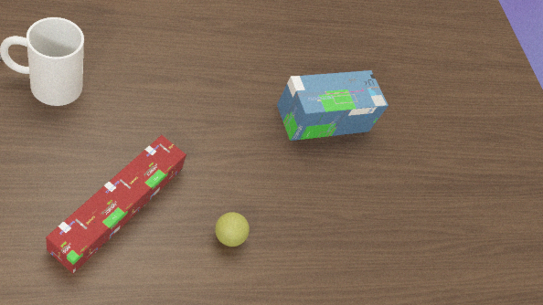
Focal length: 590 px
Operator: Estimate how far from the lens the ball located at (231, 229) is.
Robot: 71.7 centimeters
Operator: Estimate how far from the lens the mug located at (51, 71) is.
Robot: 72.3 centimeters
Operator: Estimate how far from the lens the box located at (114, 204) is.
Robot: 69.0 centimeters
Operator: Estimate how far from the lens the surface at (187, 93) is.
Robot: 85.9 centimeters
